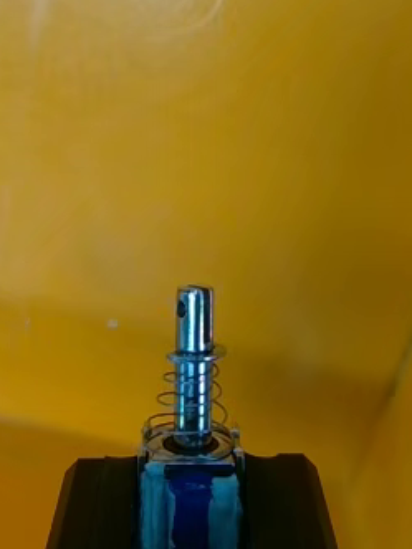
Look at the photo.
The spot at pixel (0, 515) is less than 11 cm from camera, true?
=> No
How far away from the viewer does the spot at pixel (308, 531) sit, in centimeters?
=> 9.1 cm
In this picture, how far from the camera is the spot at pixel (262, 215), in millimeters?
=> 219 mm
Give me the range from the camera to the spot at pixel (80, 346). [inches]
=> 9.6 in
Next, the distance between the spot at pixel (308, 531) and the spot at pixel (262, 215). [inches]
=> 5.5 in
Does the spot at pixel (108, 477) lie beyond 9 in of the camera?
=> No
